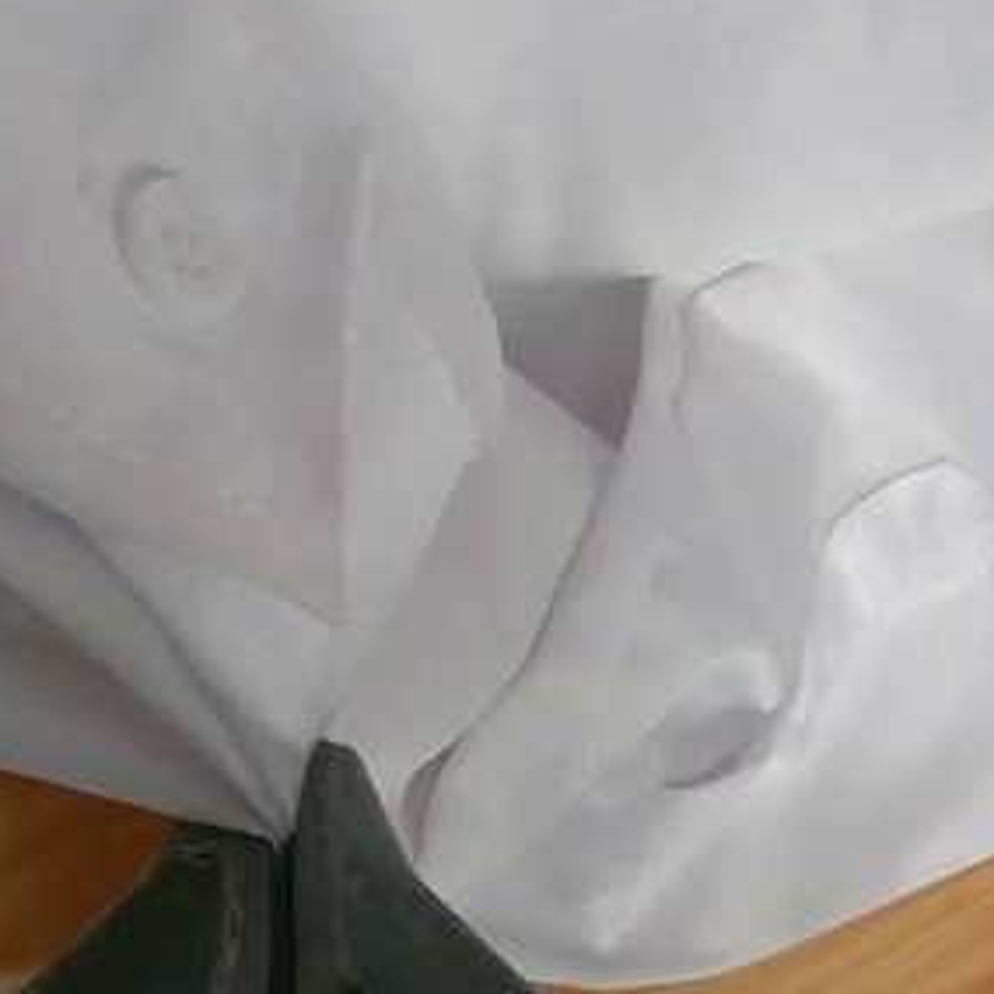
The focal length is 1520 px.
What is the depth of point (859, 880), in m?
0.264
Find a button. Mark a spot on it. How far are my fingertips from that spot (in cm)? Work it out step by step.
Where the fingertips would meet: pixel (286, 766), depth ≈ 14.9 cm
Button: pixel (176, 243), depth ≈ 14.2 cm
Ahead = object depth - fingertip depth = 14.2 - 14.9 = -0.7 cm
Right of the fingertips ≈ -1.0 cm
Down from the fingertips ≈ -5.0 cm
Total distance = √(ahead² + right² + down²) = √((-0.7)² + (-1.0)² + (-5.0)²) = 5.1 cm
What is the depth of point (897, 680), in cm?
23.6
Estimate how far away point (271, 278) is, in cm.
14.5
